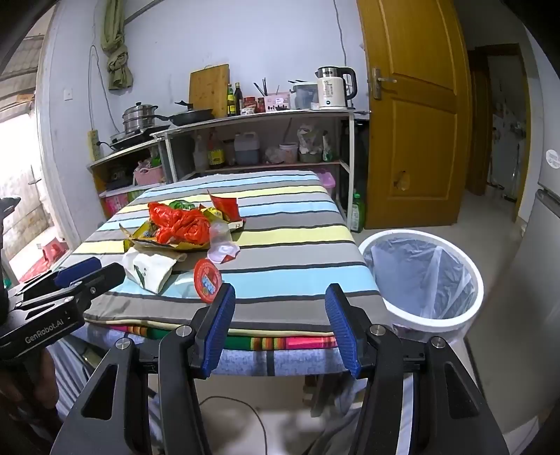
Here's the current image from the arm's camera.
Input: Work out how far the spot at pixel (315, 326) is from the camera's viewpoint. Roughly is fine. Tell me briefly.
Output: The camera is separated from the spot at pixel (315, 326) by 18 centimetres.
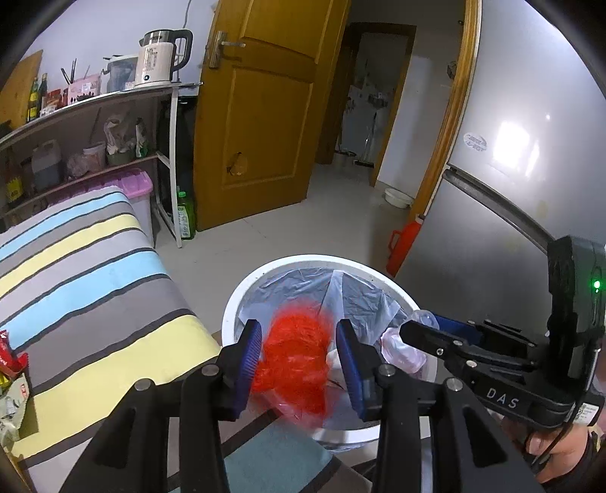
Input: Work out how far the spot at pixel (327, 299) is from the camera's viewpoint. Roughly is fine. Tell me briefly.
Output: The camera is separated from the spot at pixel (327, 299) by 35 centimetres.
